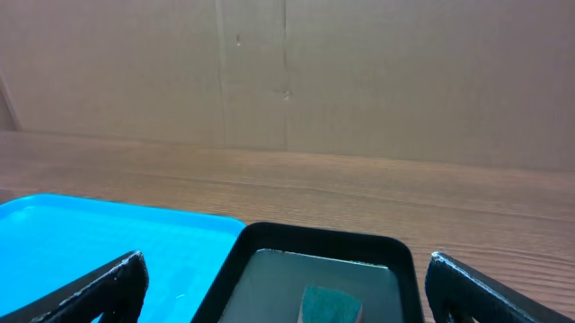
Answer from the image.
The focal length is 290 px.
Vertically, in the gripper's view, how far is the sponge at column 330, row 306 from the jaws' center line? Use centimeters.
=> 15.2 down
Is the sponge at column 330, row 306 on the gripper's right or left side?
=> right
Determine the axial distance between the fingertips and the sponge at column 330, row 306. Use centimeters. Just the number.
=> 10.7
